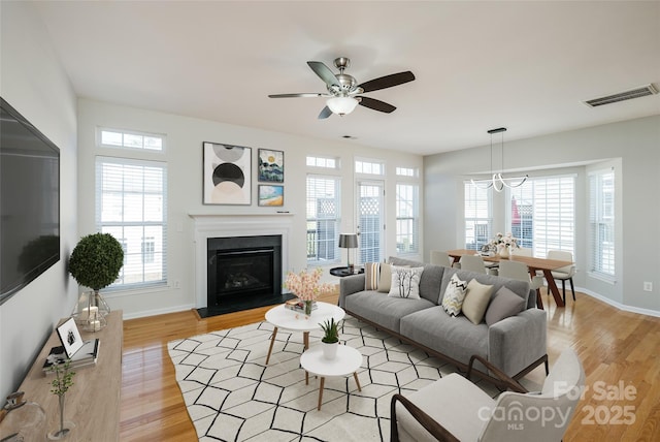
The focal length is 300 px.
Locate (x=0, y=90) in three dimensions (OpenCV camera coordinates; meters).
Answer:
(-1.50, -0.59, 1.36)

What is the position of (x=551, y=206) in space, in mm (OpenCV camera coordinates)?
(4387, -297, 5949)

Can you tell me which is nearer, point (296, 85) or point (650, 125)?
point (296, 85)

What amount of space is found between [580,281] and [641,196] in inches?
74.9

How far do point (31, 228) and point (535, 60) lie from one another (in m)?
4.05

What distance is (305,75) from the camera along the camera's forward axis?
3121 mm

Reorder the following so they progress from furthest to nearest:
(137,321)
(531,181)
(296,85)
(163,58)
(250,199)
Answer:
(531,181) > (250,199) > (137,321) > (296,85) > (163,58)

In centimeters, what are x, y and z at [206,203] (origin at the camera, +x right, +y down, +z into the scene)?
(-191, -26, 466)

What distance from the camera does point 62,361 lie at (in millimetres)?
1766

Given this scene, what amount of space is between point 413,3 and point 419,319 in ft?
8.70

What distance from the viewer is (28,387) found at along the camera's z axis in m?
1.55

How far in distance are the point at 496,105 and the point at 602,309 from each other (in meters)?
3.53

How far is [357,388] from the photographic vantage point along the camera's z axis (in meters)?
2.50

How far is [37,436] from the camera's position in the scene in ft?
3.96

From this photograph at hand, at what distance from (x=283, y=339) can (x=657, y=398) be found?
3337 millimetres

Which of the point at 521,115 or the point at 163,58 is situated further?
the point at 521,115

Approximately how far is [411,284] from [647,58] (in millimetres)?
3080

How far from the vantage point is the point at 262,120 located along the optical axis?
15.1ft

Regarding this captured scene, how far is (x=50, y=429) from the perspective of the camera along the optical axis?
127 centimetres

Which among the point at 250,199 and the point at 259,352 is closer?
the point at 259,352

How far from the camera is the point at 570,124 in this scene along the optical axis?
479 centimetres

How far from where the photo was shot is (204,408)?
2252 mm

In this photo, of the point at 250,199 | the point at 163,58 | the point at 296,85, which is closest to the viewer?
the point at 163,58
